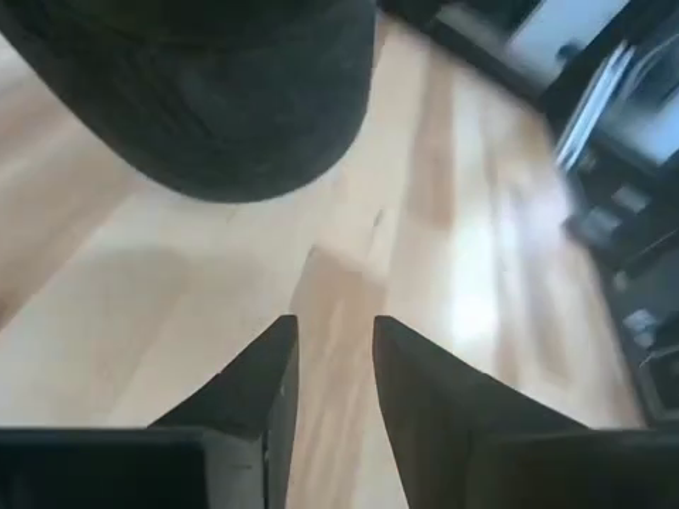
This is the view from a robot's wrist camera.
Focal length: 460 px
In three-dimensional space, how far apart are pixel column 186, row 219 and pixel column 362, row 253?
Options: 4.6 cm | 10.1 cm
Answer: 10.1 cm
What is the depth value of pixel column 415, row 77?
Options: 152.1 cm | 85.9 cm | 48.5 cm | 27.4 cm
Answer: 48.5 cm
Find the depth of pixel column 326, row 297.
Options: 12.8 cm | 4.1 cm | 22.6 cm | 7.3 cm
Answer: 22.6 cm
